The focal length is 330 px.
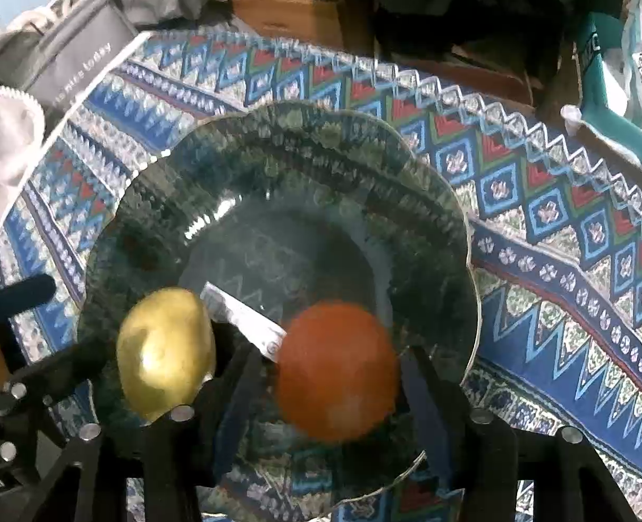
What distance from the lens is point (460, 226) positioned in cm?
13.9

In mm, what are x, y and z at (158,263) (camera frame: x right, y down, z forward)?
(-122, 1, 223)

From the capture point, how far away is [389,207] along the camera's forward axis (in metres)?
0.175

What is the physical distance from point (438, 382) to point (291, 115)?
174mm

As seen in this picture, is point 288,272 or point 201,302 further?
point 288,272

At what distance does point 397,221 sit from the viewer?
0.173 m

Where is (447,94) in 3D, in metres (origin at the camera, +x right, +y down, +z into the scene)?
(0.091, -0.123, 0.203)

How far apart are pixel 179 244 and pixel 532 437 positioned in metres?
0.238

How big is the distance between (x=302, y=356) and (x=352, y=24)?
0.705 m

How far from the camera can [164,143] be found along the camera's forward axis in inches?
10.69

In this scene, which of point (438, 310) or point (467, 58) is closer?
point (438, 310)

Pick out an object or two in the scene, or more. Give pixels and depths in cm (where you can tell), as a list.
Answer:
- dark glass plate [468, 258]
- patterned tablecloth [552, 299]: 14.4 cm
- grey bag [68, 52]
- yellow-green fruit [165, 352]: 15.1 cm

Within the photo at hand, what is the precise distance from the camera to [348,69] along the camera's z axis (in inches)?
8.92

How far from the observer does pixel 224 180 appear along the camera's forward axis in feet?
0.726

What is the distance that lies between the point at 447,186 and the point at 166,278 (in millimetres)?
196

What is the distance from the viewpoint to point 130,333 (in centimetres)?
15.6

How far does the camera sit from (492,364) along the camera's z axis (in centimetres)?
14.7

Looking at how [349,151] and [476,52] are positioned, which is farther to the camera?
[476,52]
